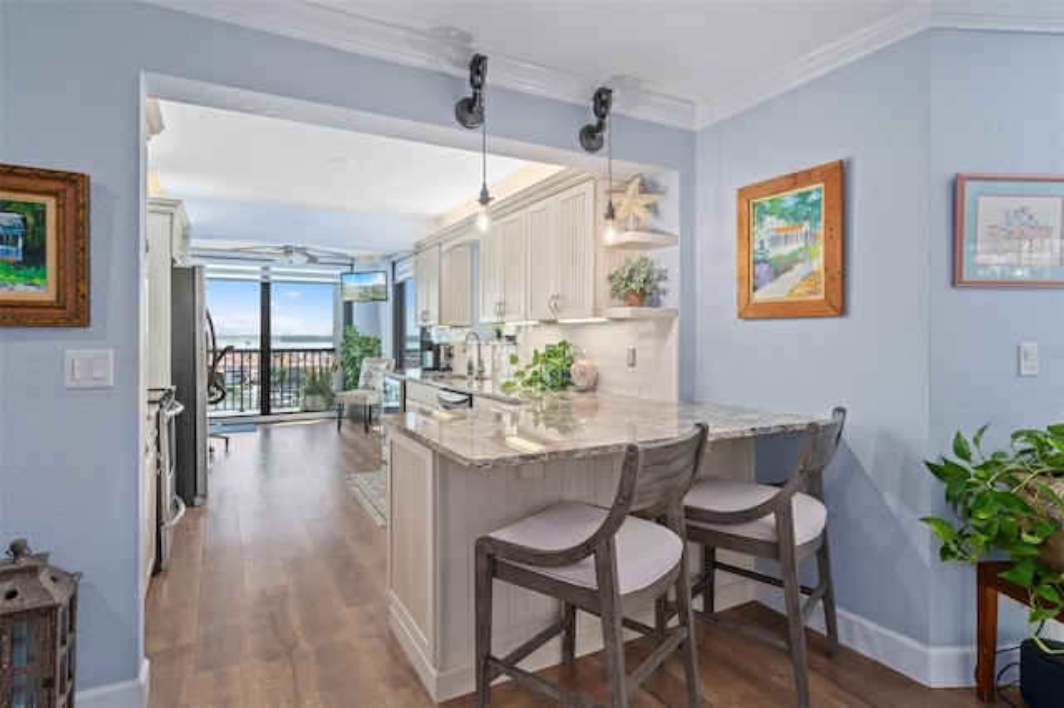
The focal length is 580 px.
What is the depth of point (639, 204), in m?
3.10
